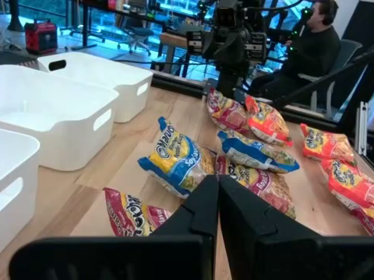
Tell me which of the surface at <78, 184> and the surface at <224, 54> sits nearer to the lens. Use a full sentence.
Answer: Of the surface at <78, 184> and the surface at <224, 54>, the lower depth value goes to the surface at <78, 184>.
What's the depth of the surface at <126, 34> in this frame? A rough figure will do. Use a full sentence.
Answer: Measured from the camera, the surface at <126, 34> is 3.8m away.
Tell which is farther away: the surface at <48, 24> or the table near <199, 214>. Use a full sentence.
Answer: Given the surface at <48, 24> and the table near <199, 214>, the farther one from the lens is the surface at <48, 24>.
